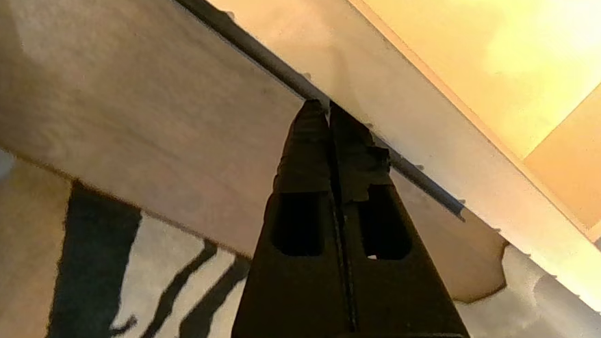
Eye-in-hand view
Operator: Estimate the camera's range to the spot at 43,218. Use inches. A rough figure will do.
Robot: 21 inches
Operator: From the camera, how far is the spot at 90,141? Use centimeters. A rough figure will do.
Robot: 50 centimeters
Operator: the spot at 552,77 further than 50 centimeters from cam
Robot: No
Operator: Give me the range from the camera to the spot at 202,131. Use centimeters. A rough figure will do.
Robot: 54 centimeters
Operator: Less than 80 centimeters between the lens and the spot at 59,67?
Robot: Yes
